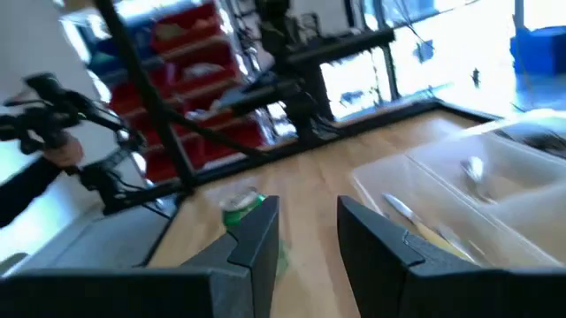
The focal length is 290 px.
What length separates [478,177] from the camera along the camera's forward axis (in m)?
0.43

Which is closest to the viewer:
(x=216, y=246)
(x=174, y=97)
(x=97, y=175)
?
(x=216, y=246)

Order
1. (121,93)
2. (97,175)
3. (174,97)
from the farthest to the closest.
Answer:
(174,97), (121,93), (97,175)

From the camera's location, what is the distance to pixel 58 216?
241.7cm

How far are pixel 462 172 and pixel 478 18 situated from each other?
3.51 meters

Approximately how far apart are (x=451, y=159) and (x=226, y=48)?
202.7cm

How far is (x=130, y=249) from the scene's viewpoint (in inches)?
23.90

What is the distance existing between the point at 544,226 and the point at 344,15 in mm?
1404

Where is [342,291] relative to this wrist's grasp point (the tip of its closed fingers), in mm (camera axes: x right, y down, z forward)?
(59, 135, 223)

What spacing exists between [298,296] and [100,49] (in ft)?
7.79

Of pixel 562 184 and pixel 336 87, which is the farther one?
pixel 336 87

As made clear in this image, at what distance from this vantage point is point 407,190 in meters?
0.46

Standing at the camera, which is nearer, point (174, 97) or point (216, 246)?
point (216, 246)

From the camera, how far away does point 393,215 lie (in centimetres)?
41.8

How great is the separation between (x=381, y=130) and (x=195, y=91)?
5.532 feet

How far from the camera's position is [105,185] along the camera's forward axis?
804 millimetres

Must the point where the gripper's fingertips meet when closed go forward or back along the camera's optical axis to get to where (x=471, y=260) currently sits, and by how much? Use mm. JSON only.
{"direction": "forward", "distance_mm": 193}

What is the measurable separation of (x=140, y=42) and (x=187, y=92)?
0.46m

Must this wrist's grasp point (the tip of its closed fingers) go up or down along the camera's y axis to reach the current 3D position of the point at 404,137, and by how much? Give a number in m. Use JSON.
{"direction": "up", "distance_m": 0.069}

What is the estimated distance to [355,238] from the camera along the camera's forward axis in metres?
0.09

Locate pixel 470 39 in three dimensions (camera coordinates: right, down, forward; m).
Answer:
(2.061, -1.324, 3.122)

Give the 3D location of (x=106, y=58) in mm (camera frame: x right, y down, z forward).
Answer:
(-1279, -729, 2054)

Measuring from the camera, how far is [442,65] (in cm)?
321.8

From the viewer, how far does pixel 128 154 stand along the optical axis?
0.86 m

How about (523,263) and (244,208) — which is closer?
(523,263)

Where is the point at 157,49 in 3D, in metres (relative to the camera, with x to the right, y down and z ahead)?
(-0.883, -0.778, 2.006)

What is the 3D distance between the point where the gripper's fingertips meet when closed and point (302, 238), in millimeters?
352
